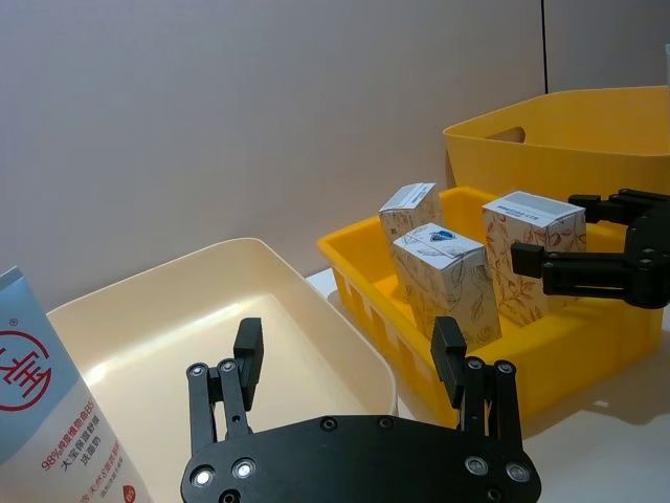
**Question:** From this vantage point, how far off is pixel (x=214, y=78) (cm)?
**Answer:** about 41.1 cm

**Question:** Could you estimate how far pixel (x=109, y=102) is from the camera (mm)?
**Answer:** about 385 mm

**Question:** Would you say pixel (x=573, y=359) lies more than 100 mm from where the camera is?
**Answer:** yep

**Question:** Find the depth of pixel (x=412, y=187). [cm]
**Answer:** about 38.6 cm

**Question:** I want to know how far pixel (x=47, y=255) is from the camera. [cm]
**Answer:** about 40.8 cm

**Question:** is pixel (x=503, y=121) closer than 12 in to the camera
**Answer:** nope

